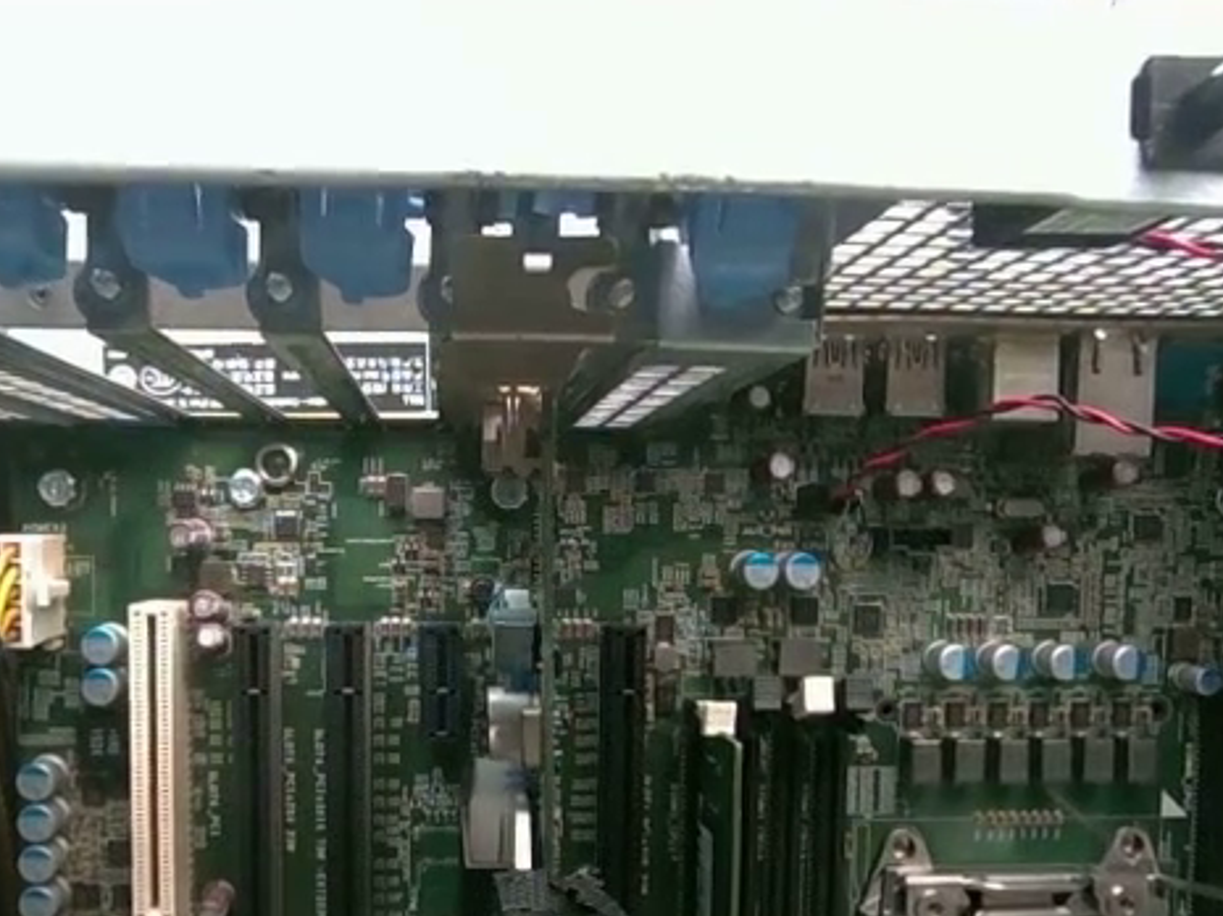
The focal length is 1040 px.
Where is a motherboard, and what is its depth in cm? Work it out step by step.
Pixel: (824, 685)
Opposite edges: (22, 680), (1197, 732)
Size in pixels = √((1197 − 22)² + (732 − 680)²) = 1176 px
Real size ≈ 27.3 cm
Distance = focal length × real size / size in pixels = 1040 × 27.3 / 1176 = 24.1 cm
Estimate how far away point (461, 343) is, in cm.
12.6
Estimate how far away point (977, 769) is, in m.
0.238
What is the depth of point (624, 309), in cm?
12.3
